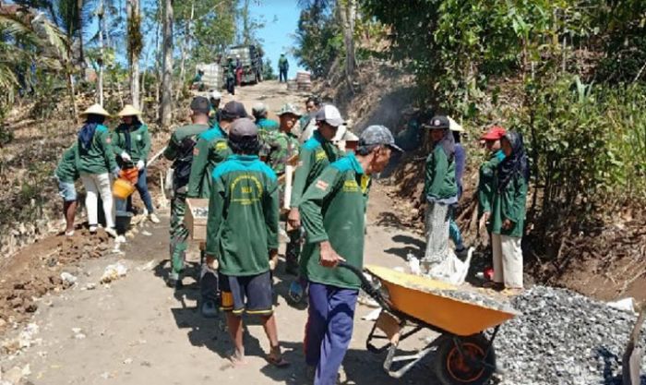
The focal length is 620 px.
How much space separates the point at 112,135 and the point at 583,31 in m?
6.73

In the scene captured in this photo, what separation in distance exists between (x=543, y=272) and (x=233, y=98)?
66.2 feet

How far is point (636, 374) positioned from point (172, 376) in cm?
334

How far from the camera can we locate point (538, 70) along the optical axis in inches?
313

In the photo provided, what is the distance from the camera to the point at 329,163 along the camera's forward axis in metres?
4.56

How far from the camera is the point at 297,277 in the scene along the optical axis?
6715mm

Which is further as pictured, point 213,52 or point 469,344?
point 213,52

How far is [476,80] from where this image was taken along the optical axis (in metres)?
10.9

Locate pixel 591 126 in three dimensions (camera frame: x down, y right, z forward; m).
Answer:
(-0.71, 2.90, 6.66)

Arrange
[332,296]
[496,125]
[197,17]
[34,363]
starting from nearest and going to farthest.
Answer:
[332,296]
[34,363]
[496,125]
[197,17]

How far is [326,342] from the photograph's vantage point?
4273 mm

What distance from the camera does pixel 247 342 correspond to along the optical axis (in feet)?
17.8

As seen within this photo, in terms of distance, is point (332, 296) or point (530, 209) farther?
point (530, 209)

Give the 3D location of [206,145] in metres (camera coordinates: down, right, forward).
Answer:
(-0.45, -1.11, 5.86)

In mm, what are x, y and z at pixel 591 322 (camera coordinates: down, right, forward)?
(1056, 2177, 4996)

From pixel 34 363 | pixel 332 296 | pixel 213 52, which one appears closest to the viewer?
pixel 332 296

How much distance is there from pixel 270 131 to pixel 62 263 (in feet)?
9.82

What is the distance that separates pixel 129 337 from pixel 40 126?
15469 millimetres

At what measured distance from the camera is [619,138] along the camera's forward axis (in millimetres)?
6832

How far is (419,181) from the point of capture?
11.9 meters

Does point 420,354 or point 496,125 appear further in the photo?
point 496,125

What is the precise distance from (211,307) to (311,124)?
334 cm

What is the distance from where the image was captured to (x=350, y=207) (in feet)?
13.9
